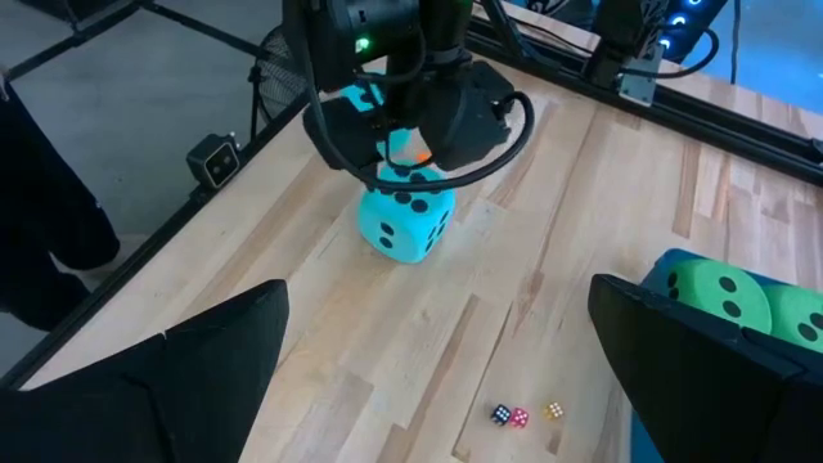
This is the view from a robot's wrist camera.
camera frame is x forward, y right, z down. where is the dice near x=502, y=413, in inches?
(15.1, 3.4, 6.7)
